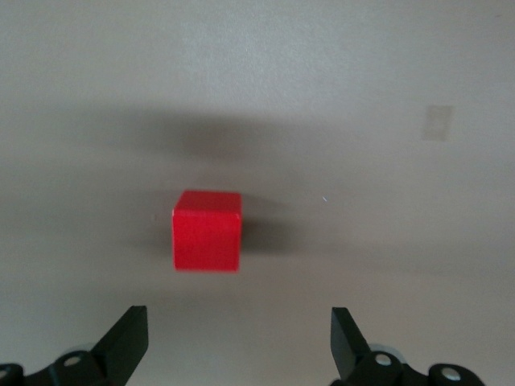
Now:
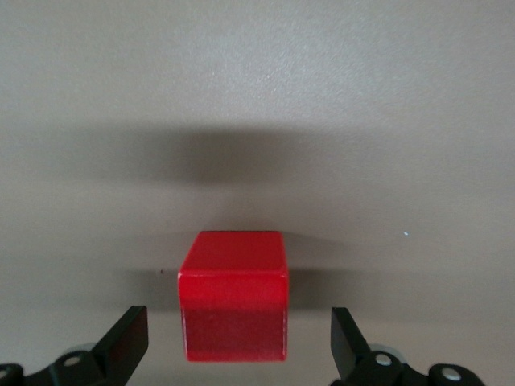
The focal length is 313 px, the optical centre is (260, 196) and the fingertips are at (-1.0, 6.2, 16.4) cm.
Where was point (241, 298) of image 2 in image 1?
[211, 231]
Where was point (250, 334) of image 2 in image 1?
[216, 253]
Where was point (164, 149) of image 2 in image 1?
[159, 126]
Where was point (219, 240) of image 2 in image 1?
[198, 195]
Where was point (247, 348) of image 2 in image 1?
[214, 262]
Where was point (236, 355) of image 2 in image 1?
[207, 266]
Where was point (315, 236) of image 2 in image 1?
[264, 197]
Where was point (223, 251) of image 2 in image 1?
[201, 201]
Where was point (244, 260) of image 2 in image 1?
[214, 206]
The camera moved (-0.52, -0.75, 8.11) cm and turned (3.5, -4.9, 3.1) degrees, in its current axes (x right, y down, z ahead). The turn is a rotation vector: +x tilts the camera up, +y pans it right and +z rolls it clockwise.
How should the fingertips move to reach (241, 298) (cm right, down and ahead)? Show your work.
Match in image 1: (211, 231)
Lens distortion: small
Corrected for the turn = (211, 231) rotated by (-3.5, 4.9, -3.1) degrees = (240, 252)
Parallax in y = 252 − 298 = -46 px
Pixels from centre = 252 − 196 = 56 px
Depth = (focal length × move down − pixels from centre × move ahead) ÷ parallax = (313 × (-0.75) − 56 × 8.11) ÷ (-46) = (-234.75 − 454.16) ÷ (-46) = -688.91 ÷ (-46) = 15.0 cm
Right of the camera = (x − centre x) × depth ÷ focal length = (241 − 260) × 15.0 ÷ 313 = -0.9 cm
Down from the camera = (y − centre y) × depth ÷ focal length = (298 − 196) × 15.0 ÷ 313 = 4.9 cm
Offset = (right, down, depth) − fingertips = (-0.9, 4.9, 15.0) − (-1.0, 6.2, 16.4) = (0.1, -1.3, -1.4) cm
Would the fingertips close on that exact spot? maybe
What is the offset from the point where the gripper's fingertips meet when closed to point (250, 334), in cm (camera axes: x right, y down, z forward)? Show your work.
Match in image 1: (216, 253)
Lens distortion: small
Corrected for the turn = (216, 253) rotated by (-3.5, 4.9, -3.1) degrees = (246, 274)
Parallax in y = 274 − 334 = -60 px
Pixels from centre = 274 − 196 = 78 px
Depth = (focal length × move down − pixels from centre × move ahead) ÷ parallax = (313 × (-0.75) − 78 × 8.11) ÷ (-60) = (-234.75 − 632.58) ÷ (-60) = -867.33 ÷ (-60) = 14.5 cm
Right of the camera = (x − centre x) × depth ÷ focal length = (250 − 260) × 14.5 ÷ 313 = -0.5 cm
Down from the camera = (y − centre y) × depth ÷ focal length = (334 − 196) × 14.5 ÷ 313 = 6.4 cm
Offset = (right, down, depth) − fingertips = (-0.5, 6.4, 14.5) − (-1.0, 6.2, 16.4) = (0.5, 0.2, -1.9) cm
Would the fingertips close on that exact spot? yes
